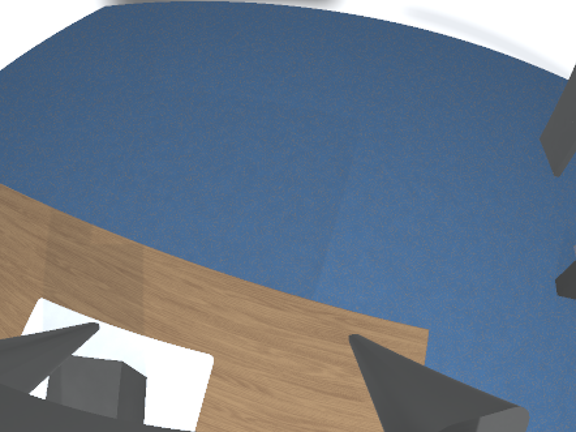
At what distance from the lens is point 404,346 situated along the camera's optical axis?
49.2 cm

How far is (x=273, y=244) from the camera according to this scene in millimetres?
1523

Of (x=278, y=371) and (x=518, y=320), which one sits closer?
(x=278, y=371)

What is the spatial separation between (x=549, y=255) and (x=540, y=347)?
1.918 ft

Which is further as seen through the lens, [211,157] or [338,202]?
[211,157]

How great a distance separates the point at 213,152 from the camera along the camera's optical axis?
1.918 m

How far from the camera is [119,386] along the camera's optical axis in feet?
1.142

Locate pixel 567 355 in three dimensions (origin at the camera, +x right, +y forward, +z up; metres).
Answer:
(1.336, 1.123, -0.679)

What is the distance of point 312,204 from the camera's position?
1681 millimetres

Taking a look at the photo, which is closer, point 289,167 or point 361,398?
point 361,398

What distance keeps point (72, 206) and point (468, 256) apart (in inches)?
83.48

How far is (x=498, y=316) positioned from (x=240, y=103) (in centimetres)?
204.1

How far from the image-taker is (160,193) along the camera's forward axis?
1.701 meters

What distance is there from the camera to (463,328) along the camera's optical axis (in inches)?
49.65

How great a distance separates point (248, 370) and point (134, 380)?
0.551ft

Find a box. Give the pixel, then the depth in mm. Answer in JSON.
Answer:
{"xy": [99, 388], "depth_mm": 343}

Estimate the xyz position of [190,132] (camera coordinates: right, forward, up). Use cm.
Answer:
(-61.9, 203.8, 53.0)

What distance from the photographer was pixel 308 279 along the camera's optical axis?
4.636ft
